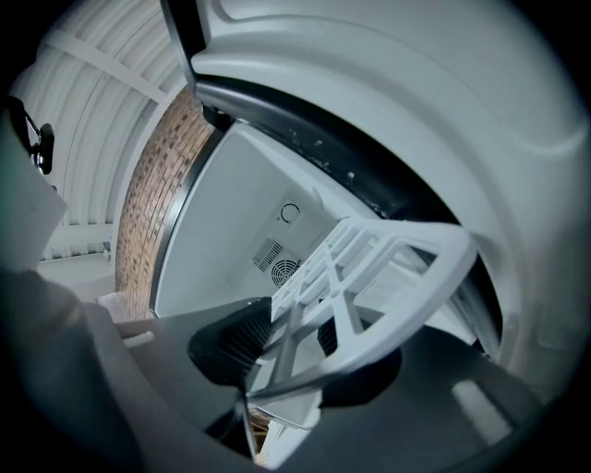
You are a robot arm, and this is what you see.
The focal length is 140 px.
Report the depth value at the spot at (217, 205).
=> 7.0 in.
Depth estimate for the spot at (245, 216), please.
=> 10.2 in.
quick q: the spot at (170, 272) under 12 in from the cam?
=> Yes.
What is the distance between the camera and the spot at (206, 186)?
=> 5.6 in.
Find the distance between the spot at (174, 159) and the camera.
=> 22.6 in.
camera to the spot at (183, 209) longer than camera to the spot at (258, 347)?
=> Yes.
